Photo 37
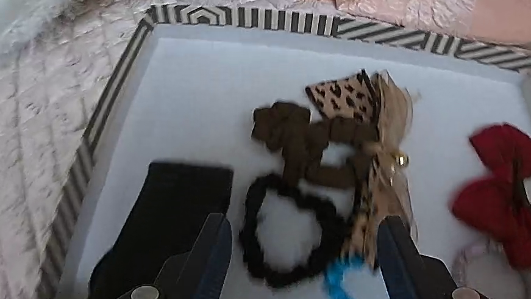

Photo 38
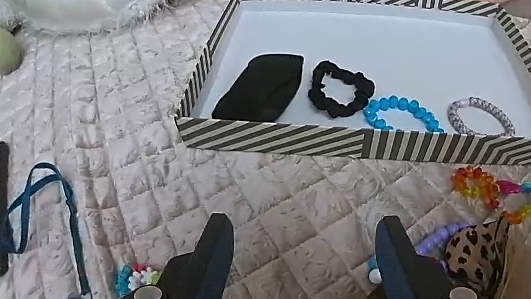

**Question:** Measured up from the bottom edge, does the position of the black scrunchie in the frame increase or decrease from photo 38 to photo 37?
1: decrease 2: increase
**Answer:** 1

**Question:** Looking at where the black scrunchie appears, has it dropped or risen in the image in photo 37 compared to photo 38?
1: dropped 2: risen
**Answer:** 1

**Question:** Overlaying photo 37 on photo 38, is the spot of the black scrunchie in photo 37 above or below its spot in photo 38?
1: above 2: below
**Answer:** 2

